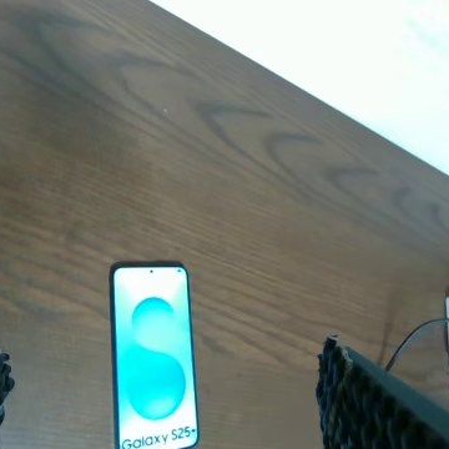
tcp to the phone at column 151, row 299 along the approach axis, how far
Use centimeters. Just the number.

22.1

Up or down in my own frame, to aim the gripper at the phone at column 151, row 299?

down

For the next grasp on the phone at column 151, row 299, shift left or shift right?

left

